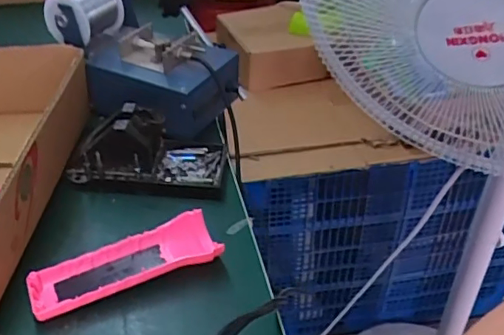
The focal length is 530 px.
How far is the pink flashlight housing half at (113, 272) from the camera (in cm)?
43.7
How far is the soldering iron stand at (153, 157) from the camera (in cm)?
53.7
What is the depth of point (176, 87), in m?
0.581
